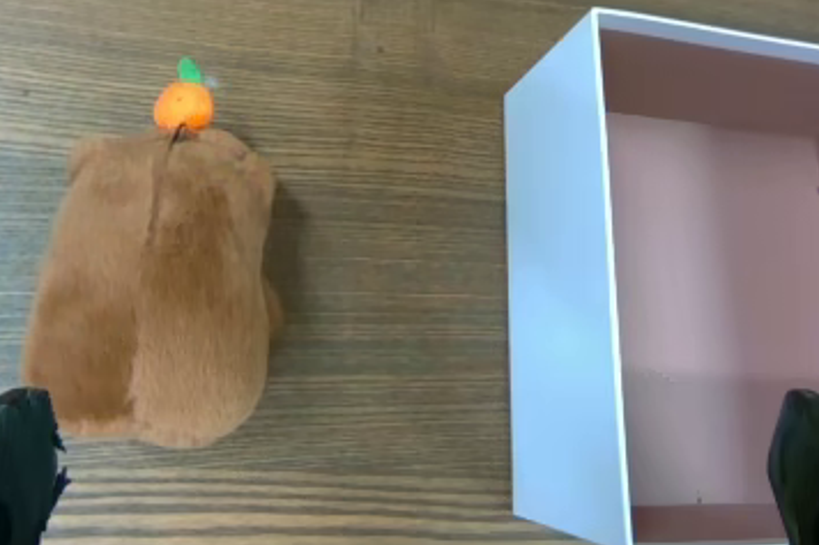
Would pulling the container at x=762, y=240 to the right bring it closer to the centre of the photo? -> no
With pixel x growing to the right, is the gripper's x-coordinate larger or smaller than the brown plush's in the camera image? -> larger
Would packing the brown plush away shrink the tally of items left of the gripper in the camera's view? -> yes
